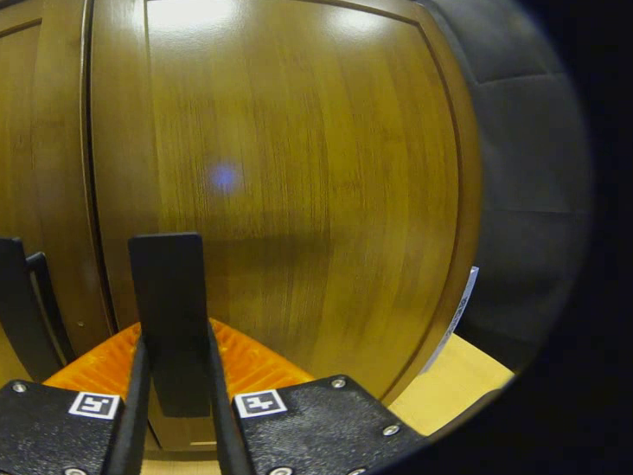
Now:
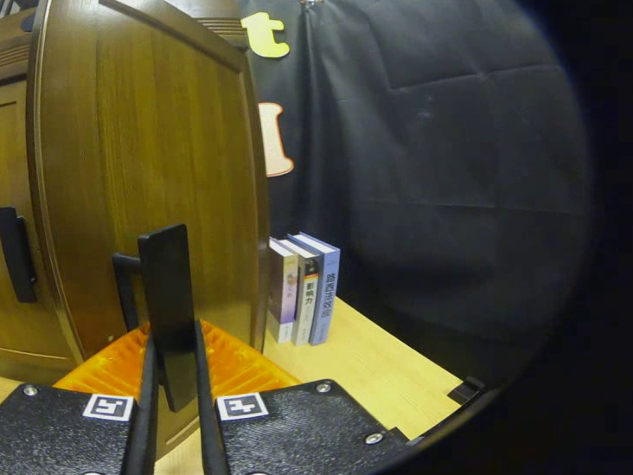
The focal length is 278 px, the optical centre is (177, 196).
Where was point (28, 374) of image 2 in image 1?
hidden
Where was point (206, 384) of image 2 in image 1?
on the gripper
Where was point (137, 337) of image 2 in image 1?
on the gripper
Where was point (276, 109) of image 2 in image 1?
hidden
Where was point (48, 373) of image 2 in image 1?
hidden
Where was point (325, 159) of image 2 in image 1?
hidden
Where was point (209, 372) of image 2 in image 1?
on the gripper
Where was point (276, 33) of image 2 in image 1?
hidden
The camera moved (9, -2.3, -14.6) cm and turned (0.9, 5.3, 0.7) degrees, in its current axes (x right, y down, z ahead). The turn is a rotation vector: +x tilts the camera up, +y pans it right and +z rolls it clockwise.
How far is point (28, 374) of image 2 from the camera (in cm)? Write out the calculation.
Same point in image 1: hidden, so can't triangulate
Estimated depth ≈ 40.9 cm
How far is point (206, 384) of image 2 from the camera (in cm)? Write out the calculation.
Same point in image 1: it moves with the camera, so can't triangulate
Estimated depth ≈ 7.8 cm
